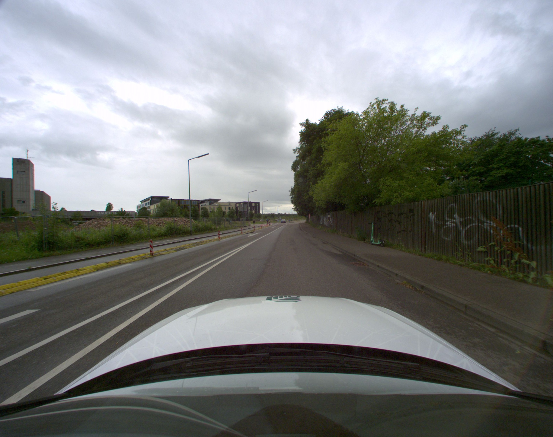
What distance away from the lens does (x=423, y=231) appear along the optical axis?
26.3ft

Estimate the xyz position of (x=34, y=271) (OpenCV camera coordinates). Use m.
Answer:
(-8.79, 1.91, 7.38)

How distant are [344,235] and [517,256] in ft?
38.2

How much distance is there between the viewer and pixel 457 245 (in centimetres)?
643

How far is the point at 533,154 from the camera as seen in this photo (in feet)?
119

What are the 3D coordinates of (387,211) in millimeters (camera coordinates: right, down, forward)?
(5508, -287, 10586)

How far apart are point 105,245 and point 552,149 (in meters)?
64.7

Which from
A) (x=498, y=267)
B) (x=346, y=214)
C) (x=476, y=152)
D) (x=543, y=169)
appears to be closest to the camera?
(x=498, y=267)

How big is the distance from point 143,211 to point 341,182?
73.3 metres

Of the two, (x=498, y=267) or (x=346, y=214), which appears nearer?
(x=498, y=267)

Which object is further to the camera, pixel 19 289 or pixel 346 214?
pixel 346 214

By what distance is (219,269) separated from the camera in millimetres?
6682

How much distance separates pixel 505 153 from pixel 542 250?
52.0 metres

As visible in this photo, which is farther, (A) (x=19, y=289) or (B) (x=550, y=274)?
(A) (x=19, y=289)

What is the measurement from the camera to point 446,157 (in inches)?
434

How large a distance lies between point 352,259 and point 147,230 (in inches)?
654

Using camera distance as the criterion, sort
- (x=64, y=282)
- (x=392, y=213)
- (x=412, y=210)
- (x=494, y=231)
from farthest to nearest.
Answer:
1. (x=392, y=213)
2. (x=412, y=210)
3. (x=64, y=282)
4. (x=494, y=231)

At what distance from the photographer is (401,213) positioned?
9.46 metres

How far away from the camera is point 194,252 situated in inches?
420

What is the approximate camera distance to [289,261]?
25.2 ft

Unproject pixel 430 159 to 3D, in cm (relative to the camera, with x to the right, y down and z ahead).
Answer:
(852, -323, 1177)

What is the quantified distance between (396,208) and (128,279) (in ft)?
35.1

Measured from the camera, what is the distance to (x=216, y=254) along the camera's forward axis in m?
9.39
